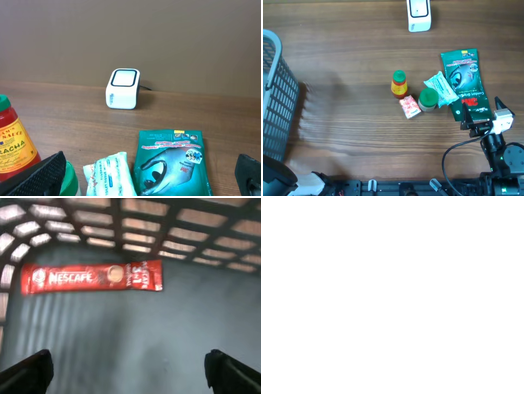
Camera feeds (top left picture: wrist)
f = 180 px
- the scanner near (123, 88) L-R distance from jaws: Left: 3 in
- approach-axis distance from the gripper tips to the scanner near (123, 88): 16 in
